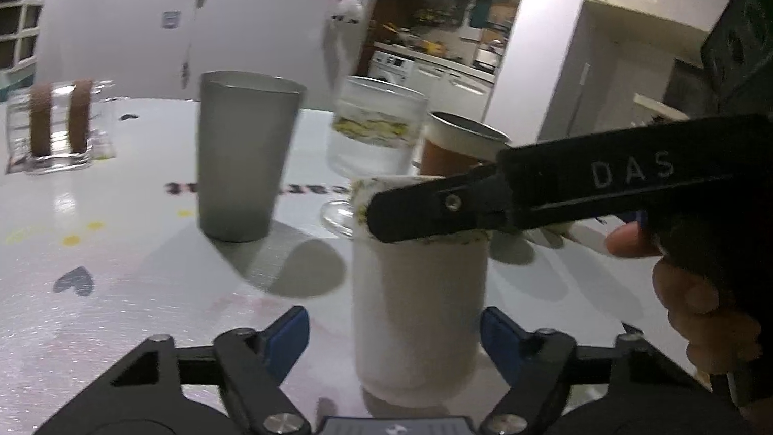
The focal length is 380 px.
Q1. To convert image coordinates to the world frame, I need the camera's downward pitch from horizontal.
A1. 25°

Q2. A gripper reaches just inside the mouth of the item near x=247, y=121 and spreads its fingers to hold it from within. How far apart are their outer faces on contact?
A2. 6.4 cm

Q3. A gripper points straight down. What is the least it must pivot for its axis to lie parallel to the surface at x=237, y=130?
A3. 6°

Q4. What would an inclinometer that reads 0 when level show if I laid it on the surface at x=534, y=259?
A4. 0°

